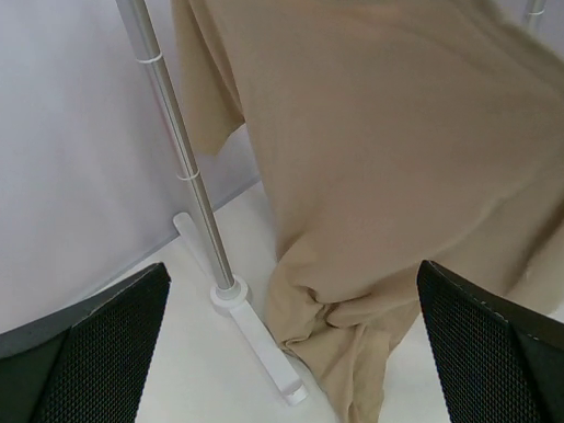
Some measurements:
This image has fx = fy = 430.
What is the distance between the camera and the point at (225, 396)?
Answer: That's 53.9 cm.
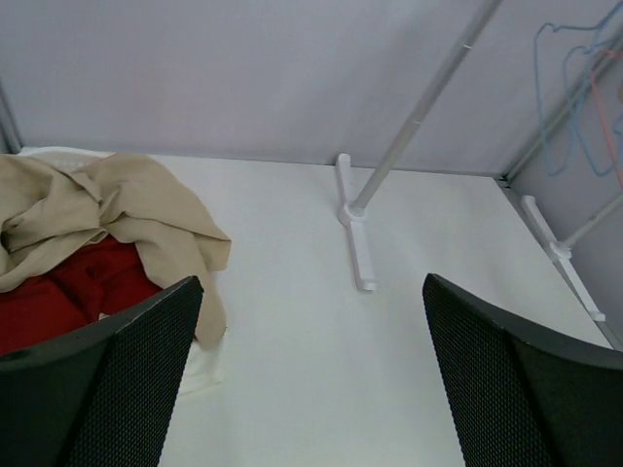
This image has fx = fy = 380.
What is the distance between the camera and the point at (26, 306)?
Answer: That's 37.7 cm.
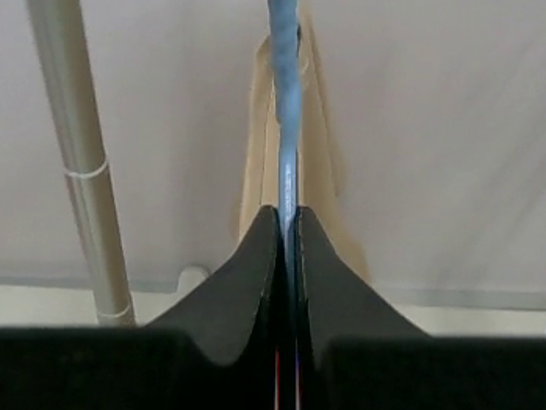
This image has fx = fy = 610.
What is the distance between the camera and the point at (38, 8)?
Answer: That's 22.9 cm.
